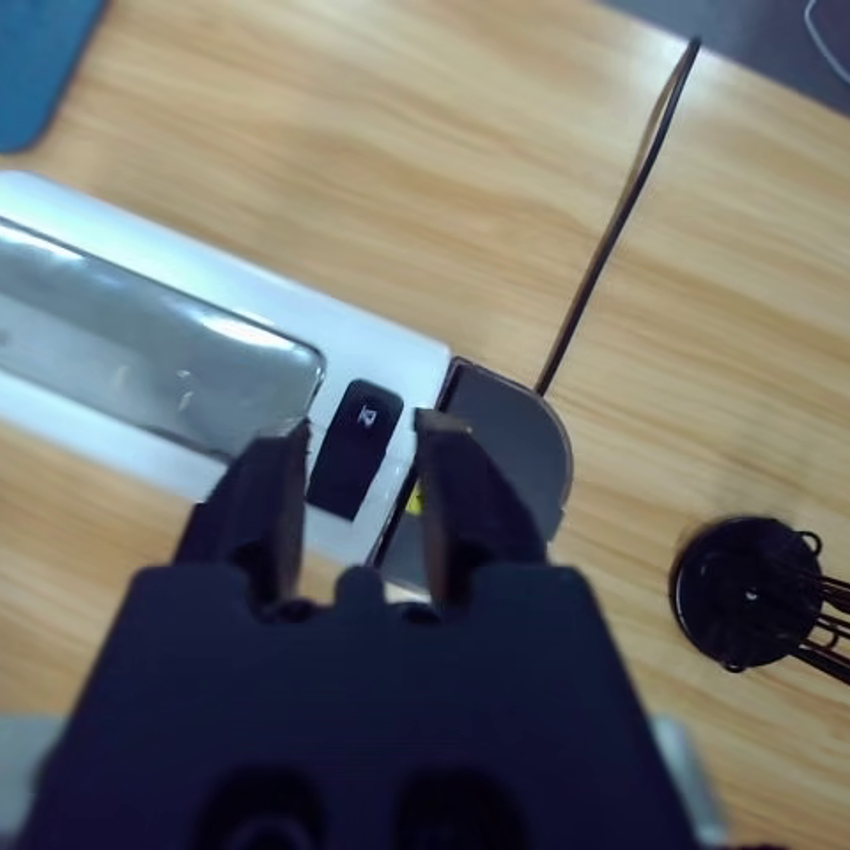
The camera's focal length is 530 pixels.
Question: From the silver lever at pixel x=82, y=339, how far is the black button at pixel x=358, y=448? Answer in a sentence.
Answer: The 3D distance between the silver lever at pixel x=82, y=339 and the black button at pixel x=358, y=448 comes to 0.102m.

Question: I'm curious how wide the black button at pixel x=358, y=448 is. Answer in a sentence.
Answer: The true width of the black button at pixel x=358, y=448 is 0.021m.

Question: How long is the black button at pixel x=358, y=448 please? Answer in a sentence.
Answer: Physically, the black button at pixel x=358, y=448 is about 0.046m in length.

